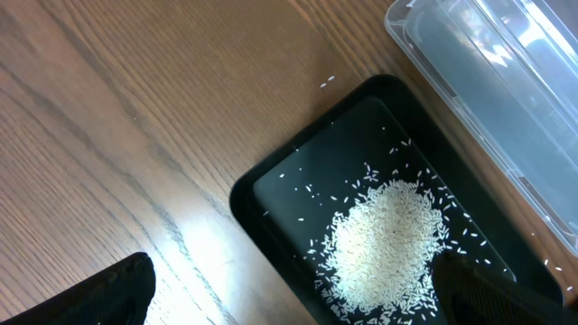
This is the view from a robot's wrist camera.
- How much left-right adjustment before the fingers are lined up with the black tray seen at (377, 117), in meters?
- Right 0.086 m
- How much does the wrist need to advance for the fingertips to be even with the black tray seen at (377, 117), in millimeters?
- 210 mm
